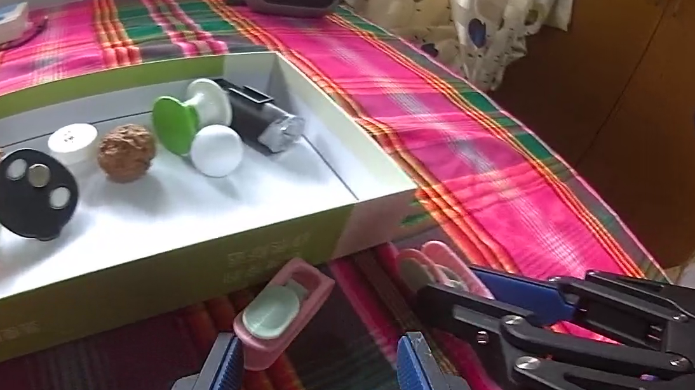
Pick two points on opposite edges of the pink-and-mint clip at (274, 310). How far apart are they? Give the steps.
True size ≈ 1.9 cm
Edge pixels: (258, 295), (298, 333)
Size in the image = √((298 - 258)² + (333 - 295)²) = 55 px
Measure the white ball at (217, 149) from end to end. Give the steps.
True size ≈ 2.6 cm
Edge pixels: (205, 174), (229, 126)
Size in the image = √((229 - 205)² + (174 - 126)²) = 54 px
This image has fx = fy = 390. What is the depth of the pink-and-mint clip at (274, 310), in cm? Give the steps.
Depth = focal length · true size / size in the image = 390 · 1.9 / 55 = 13.5 cm
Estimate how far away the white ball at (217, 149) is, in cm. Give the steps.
Depth = focal length · true size / size in the image = 390 · 2.6 / 54 = 18.8 cm
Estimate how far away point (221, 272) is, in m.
0.14
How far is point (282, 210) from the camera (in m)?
0.19
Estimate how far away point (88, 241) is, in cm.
15.0
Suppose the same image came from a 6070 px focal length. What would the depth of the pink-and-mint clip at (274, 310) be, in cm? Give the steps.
Depth = focal length · true size / size in the image = 6070 · 1.9 / 55 = 209.7 cm
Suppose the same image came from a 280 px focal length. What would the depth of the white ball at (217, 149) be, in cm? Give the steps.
Depth = focal length · true size / size in the image = 280 · 2.6 / 54 = 13.5 cm
